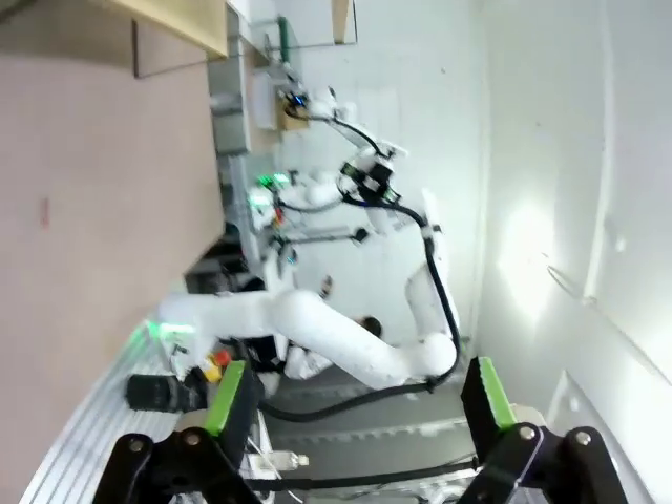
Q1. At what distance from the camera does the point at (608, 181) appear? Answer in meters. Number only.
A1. 1.702

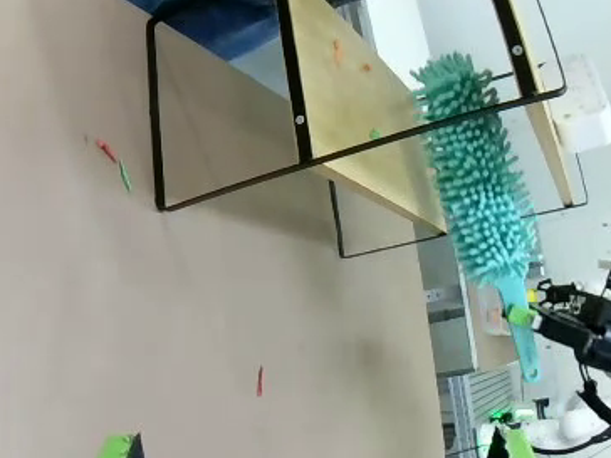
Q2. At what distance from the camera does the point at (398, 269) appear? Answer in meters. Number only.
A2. 1.101

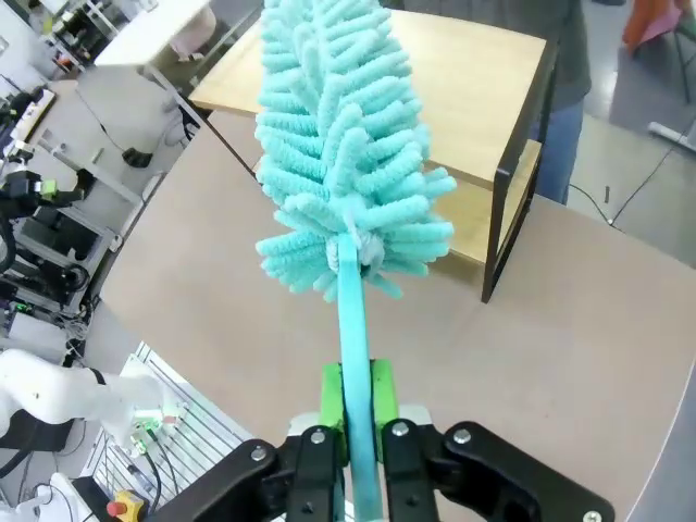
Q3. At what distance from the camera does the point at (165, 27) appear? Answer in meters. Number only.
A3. 1.281

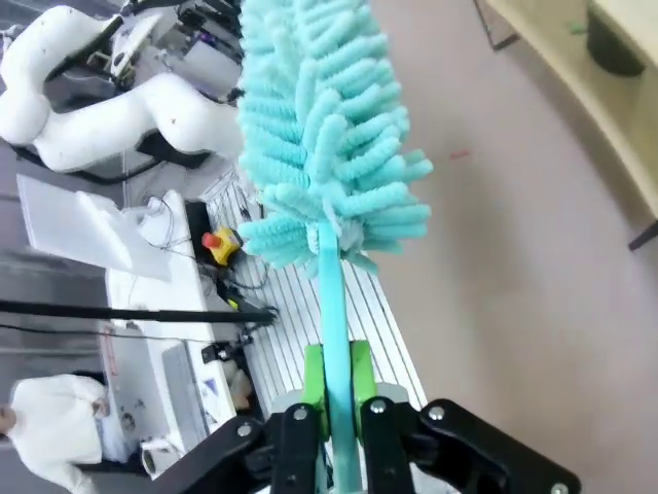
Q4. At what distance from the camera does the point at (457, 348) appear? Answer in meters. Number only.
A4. 0.526

